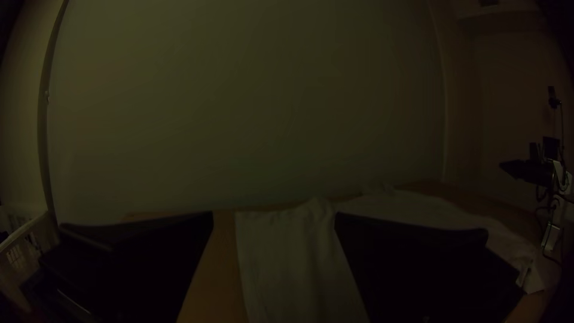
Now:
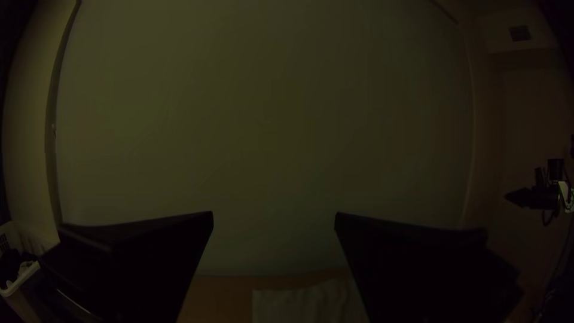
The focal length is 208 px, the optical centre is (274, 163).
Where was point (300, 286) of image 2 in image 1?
[283, 209]
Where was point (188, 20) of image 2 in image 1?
out of view
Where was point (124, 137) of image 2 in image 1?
[116, 79]
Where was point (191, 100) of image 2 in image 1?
[176, 42]
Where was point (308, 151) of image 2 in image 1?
[278, 79]
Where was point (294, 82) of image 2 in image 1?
[262, 26]
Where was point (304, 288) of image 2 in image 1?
[288, 210]
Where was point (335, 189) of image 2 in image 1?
[307, 116]
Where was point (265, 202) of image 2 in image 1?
[242, 127]
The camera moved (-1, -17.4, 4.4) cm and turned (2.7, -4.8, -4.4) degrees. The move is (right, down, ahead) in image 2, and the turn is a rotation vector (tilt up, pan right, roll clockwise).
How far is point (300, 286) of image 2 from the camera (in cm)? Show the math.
Same point in image 1: (283, 209)
Lens distortion: too large to triangulate
Depth ≈ 46.8 cm
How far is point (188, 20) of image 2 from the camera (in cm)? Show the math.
Same point in image 1: out of view, so can't triangulate
Depth ≈ 33.6 cm
